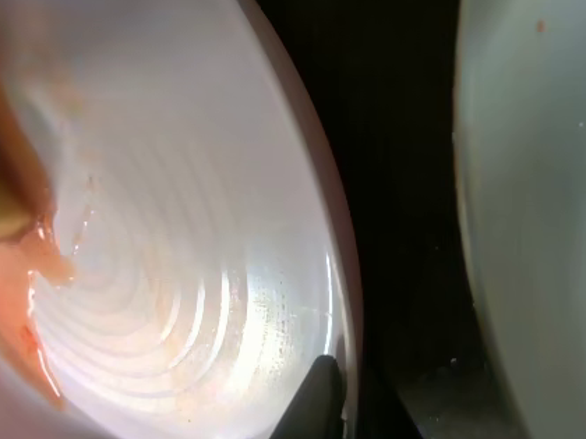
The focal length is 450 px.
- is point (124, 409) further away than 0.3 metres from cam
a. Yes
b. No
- b. No
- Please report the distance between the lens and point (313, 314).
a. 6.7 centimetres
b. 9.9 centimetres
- b. 9.9 centimetres
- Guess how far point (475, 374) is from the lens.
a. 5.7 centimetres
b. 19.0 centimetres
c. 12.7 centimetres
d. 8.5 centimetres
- d. 8.5 centimetres
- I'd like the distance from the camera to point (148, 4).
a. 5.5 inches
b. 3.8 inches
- b. 3.8 inches
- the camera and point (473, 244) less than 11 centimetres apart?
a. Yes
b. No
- a. Yes
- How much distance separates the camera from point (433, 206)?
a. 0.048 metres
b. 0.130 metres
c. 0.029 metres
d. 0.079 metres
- d. 0.079 metres
